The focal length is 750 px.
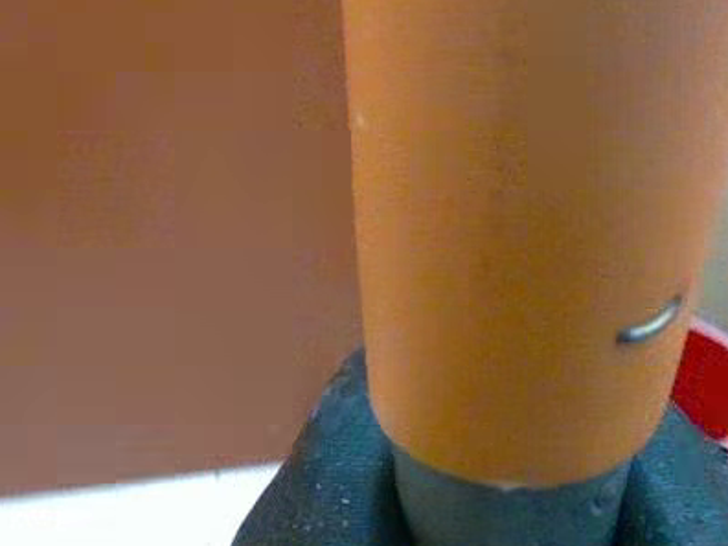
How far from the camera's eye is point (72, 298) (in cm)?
92.4

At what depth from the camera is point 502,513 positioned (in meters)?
0.058

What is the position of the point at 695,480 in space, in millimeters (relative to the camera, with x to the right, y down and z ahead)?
(29, 18, 63)

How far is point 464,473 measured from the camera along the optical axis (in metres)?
0.058

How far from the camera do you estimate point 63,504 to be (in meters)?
1.084

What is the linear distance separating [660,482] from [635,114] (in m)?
0.033

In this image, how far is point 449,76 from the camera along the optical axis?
0.174 ft

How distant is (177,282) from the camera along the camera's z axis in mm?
918

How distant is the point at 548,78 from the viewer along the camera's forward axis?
50 millimetres

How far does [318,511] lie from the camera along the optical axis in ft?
0.205

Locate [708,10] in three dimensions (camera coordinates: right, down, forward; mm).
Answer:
(23, -17, 49)

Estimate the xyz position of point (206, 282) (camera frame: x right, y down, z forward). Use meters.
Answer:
(-0.188, 0.013, 0.920)

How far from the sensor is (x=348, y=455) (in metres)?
0.068

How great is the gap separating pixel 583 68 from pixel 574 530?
3.7 centimetres
